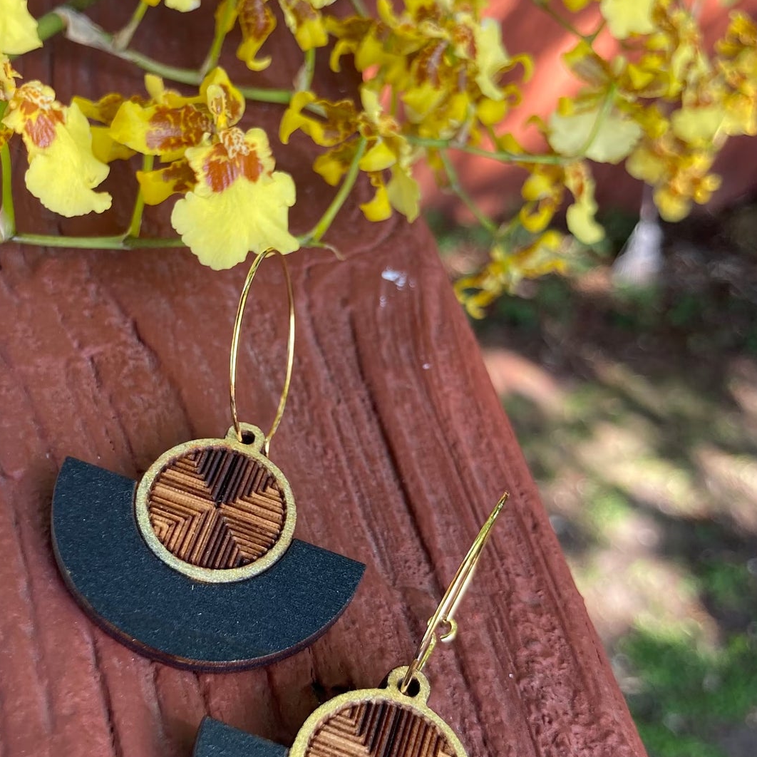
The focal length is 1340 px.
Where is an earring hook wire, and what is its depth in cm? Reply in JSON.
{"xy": [239, 337], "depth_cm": 17.6}
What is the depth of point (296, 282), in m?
0.189
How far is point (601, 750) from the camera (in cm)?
14.9
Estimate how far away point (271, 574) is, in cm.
15.7
